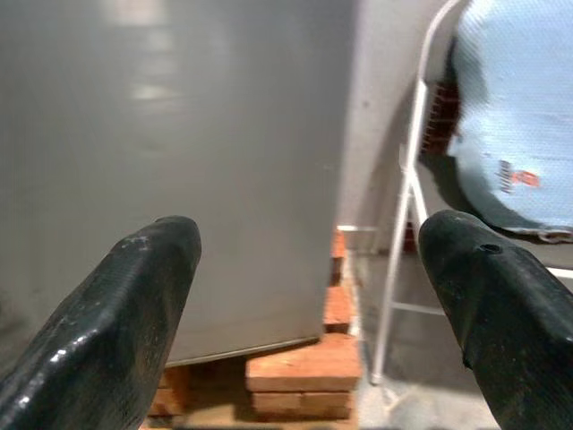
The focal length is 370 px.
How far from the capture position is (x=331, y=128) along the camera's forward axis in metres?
0.404

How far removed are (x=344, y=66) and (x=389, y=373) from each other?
29.70 inches

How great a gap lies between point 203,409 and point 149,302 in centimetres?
87.8

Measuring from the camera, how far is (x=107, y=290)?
0.203ft

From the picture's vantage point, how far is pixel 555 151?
58.3cm

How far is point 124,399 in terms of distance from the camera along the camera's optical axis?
0.063 metres

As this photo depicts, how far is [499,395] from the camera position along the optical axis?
0.224 ft

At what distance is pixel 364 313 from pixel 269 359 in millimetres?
379

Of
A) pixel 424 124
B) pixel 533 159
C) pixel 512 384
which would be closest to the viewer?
pixel 512 384

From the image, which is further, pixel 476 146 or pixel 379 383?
pixel 379 383

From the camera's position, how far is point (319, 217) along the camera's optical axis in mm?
484

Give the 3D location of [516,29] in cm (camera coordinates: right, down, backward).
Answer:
(38.9, -31.8, -61.0)

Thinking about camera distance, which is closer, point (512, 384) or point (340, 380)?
point (512, 384)

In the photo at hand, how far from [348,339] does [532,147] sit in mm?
474

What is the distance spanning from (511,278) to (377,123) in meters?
0.890

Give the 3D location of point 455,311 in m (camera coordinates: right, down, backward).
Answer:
(0.039, 0.022, -0.084)

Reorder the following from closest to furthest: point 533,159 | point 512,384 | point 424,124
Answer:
point 512,384, point 533,159, point 424,124

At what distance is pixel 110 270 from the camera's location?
6.7cm

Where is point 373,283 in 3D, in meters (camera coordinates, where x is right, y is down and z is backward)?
(0.253, 0.196, -1.057)

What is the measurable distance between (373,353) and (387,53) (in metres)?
0.712

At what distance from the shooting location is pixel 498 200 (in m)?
0.594

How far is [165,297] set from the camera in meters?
0.075

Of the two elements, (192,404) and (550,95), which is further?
(192,404)
